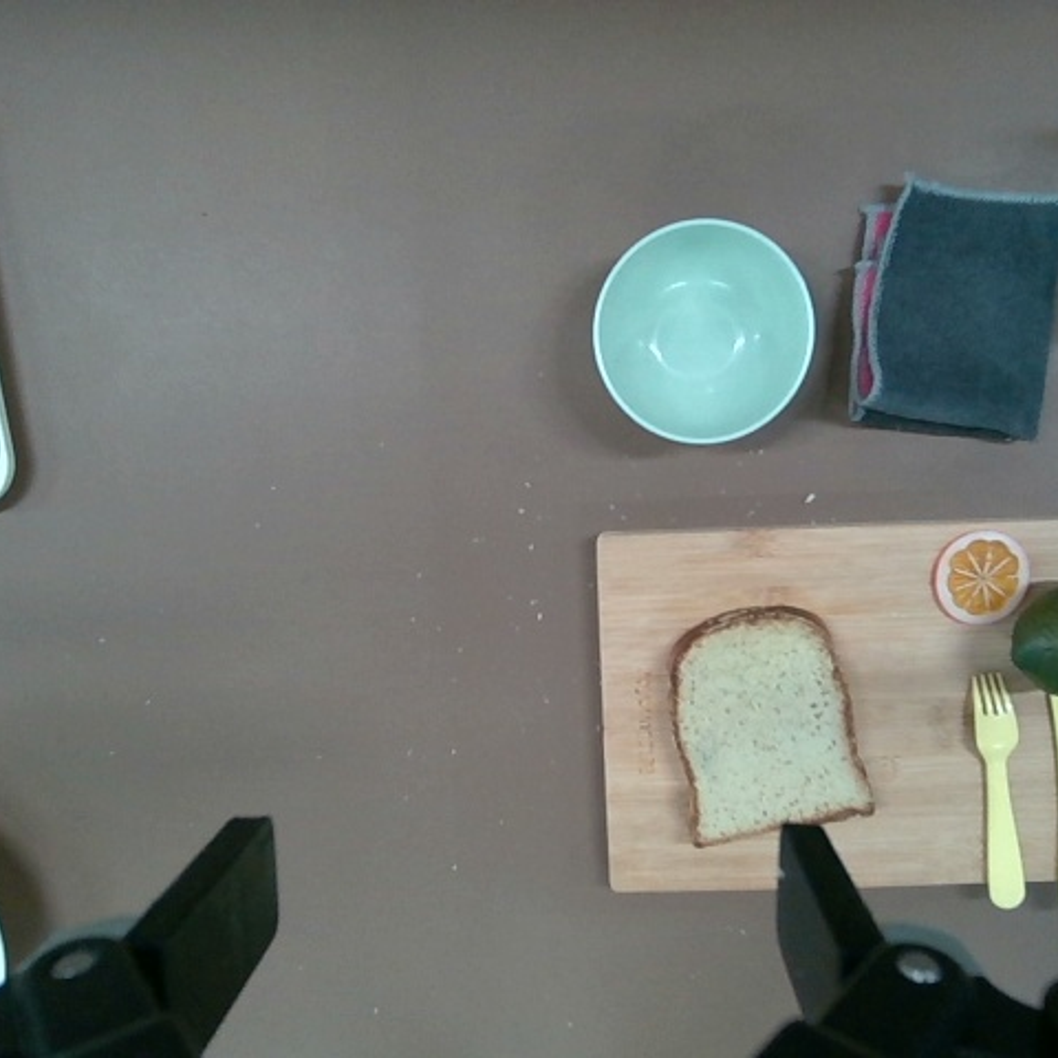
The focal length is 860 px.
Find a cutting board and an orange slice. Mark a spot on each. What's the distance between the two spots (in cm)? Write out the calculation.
Cutting board: pixel (907, 660), depth ≈ 52.4 cm
Orange slice: pixel (986, 567), depth ≈ 50.9 cm
Difference across the image ≈ 7.2 cm
Depth difference = 52.4 - 50.9 = 1.5 cm
Distance = sqrt(difference across the image^2 + depth difference^2) = sqrt(7.2^2 + 1.5^2) = 7.4 cm
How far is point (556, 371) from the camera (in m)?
0.517
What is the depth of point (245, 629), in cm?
55.0
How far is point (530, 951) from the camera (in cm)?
57.8
